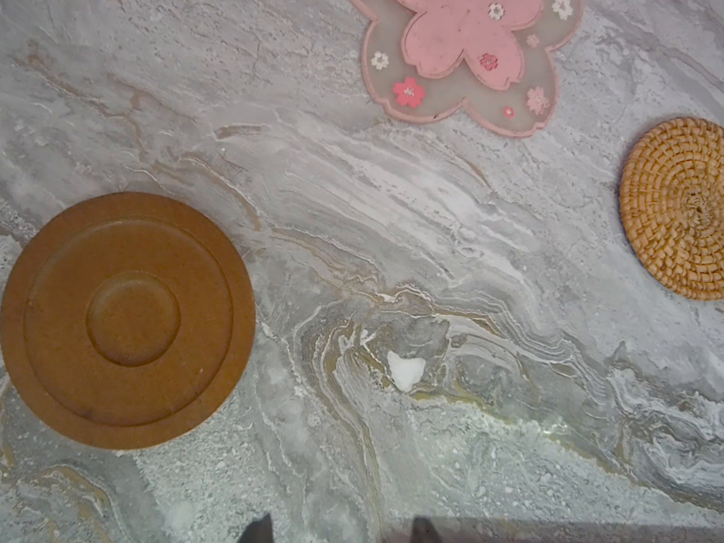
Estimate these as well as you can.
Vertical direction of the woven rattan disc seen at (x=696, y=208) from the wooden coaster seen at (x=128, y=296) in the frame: up
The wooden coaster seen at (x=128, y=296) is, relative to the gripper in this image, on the left.
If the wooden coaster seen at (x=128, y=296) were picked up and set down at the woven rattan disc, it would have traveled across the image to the right.
